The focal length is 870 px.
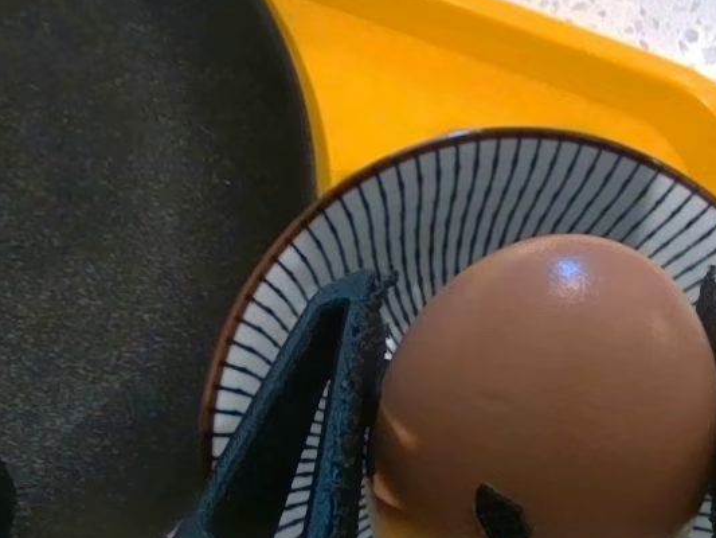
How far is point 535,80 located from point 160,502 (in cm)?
14.0

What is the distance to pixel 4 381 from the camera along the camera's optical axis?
0.18m

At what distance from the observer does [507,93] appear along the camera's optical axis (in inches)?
8.96

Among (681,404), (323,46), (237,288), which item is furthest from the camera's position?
(323,46)

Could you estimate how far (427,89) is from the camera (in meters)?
0.23

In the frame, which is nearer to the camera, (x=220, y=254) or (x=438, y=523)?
(x=438, y=523)

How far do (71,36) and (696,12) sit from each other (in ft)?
0.55

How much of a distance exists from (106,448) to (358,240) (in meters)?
0.07

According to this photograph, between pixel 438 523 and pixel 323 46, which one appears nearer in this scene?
pixel 438 523

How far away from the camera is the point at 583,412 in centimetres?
9.2

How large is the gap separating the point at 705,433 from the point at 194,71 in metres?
0.14

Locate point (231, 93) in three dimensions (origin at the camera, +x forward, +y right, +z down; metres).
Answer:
(0.189, -0.025, -0.036)

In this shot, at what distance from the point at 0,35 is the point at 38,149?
0.087 ft

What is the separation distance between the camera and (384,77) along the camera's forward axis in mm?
223

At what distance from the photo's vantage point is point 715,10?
247 mm

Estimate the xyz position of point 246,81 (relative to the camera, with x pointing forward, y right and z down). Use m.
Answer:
(0.188, -0.022, -0.038)

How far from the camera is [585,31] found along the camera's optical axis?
0.22 meters

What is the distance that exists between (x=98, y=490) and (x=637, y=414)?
0.395 feet

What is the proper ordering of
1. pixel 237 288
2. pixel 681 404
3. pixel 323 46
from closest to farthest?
pixel 681 404 < pixel 237 288 < pixel 323 46

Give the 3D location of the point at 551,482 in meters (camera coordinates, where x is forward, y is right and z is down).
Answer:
(0.092, 0.021, 0.023)

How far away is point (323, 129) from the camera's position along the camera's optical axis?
0.708 ft

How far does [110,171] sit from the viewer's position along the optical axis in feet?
0.63
